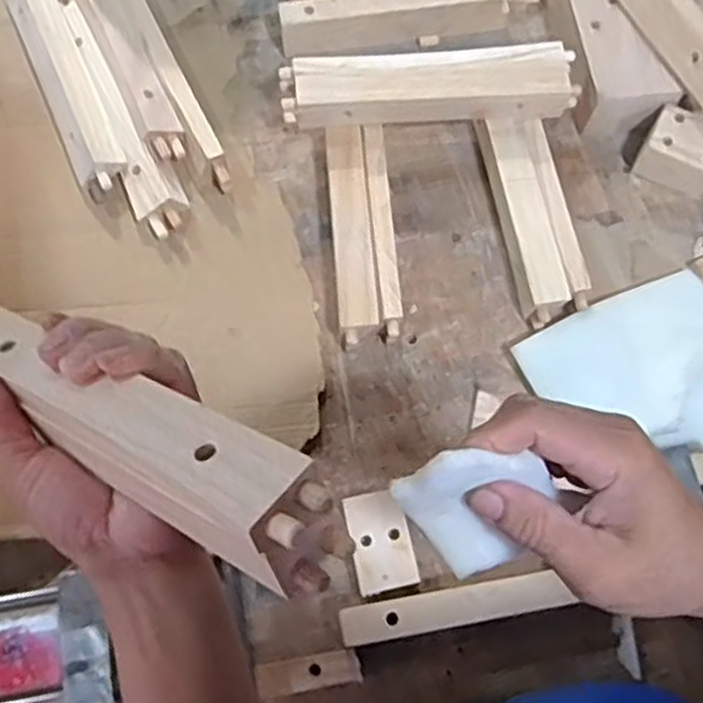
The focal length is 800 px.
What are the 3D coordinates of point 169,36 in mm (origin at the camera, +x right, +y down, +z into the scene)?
(-187, -323, 822)

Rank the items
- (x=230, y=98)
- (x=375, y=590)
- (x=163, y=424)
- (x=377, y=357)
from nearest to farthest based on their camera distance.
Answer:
(x=163, y=424)
(x=375, y=590)
(x=377, y=357)
(x=230, y=98)

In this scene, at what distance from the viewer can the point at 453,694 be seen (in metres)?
0.629

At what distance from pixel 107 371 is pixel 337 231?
0.376 meters

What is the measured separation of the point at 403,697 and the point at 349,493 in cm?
16.6

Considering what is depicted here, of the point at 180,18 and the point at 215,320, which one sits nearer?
the point at 215,320

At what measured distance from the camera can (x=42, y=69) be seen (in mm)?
780

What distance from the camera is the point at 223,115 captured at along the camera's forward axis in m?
0.797

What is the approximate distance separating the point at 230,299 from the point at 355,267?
0.400 feet

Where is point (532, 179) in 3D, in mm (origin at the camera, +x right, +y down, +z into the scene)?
(166, -159, 732)

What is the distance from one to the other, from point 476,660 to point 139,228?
0.479 metres

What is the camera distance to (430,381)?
0.713 meters

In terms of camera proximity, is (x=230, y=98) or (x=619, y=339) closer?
(x=619, y=339)

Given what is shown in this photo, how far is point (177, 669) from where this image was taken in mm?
394

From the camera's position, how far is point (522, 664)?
63.6 centimetres

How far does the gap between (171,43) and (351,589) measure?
568mm

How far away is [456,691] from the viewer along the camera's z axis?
24.80 inches

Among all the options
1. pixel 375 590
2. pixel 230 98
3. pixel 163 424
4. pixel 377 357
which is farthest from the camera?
pixel 230 98

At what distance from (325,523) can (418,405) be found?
37.7 cm

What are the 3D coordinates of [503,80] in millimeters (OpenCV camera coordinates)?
(139, -248, 727)

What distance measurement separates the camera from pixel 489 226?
76.3 cm

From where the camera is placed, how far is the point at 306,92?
28.49 inches

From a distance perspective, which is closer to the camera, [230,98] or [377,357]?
[377,357]
